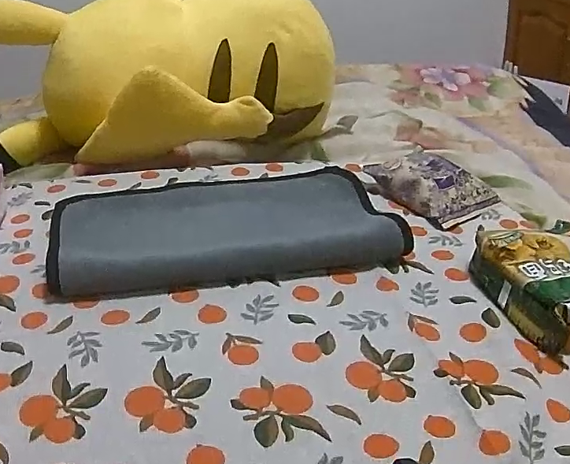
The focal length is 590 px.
The orange-print cloth at (194, 406) appears at a camera distance of 334 mm.
Measured from the camera, the spot at pixel (88, 222) is 511 mm away.
The distance separating the purple packet at (434, 182) and the black hem at (221, 235) is roughly 247 mm.
Measured from the camera, the spot at pixel (563, 177) is 803 mm away.
The black hem at (221, 235) has a depth from the camera of 493 mm.
From the camera's viewpoint, the farther of the green noodle pack at (560, 284) and the purple packet at (434, 182) is the purple packet.
Along the camera's viewing axis, the spot at pixel (409, 76) is 1144 mm out.
The camera sees the spot at pixel (283, 340) at a depth of 397 mm.
